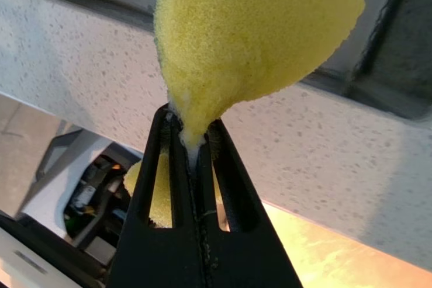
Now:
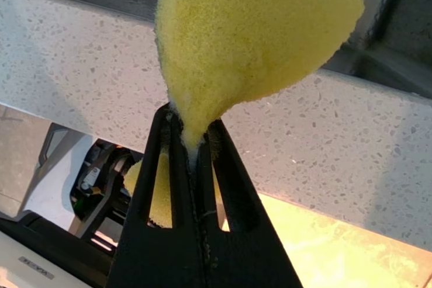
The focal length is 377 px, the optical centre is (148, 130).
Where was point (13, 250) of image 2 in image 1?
[9, 244]
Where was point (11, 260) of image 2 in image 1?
[7, 251]
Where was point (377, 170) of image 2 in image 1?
[355, 180]
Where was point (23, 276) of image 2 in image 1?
[17, 266]
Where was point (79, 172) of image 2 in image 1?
[74, 190]
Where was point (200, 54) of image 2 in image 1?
moved
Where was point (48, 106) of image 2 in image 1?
[60, 103]
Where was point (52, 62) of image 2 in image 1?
[68, 64]
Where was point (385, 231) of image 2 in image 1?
[361, 238]
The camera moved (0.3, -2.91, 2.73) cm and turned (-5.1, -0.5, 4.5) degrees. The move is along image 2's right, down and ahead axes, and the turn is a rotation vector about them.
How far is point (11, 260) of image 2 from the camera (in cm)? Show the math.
Same point in image 1: (7, 251)
Lens distortion: small
Without the rotation = (7, 251) rotated by (5.1, 0.5, -4.5) degrees = (23, 225)
Disparity in y = 225 − 260 = -35 px
Pixels from centre = 225 − 130 = 95 px
Depth = (focal length × move down − pixels from centre × move ahead) ÷ disparity = (377 × (-2.91) − 95 × 2.73) ÷ (-35) = (-1097.07 − 259.35) ÷ (-35) = -1356.42 ÷ (-35) = 38.8 cm
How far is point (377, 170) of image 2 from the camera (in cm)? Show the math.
Same point in image 1: (355, 180)
Lens distortion: small
Without the rotation = (355, 180) rotated by (5.1, 0.5, -4.5) degrees = (360, 130)
Disparity in y = 130 − 170 = -40 px
Pixels from centre = 130 − 130 = 0 px
Depth = (focal length × move down − pixels from centre × move ahead) ÷ disparity = (377 × (-2.91) − 0 × 2.73) ÷ (-40) = (-1097.07 − 0) ÷ (-40) = -1097.07 ÷ (-40) = 27.4 cm
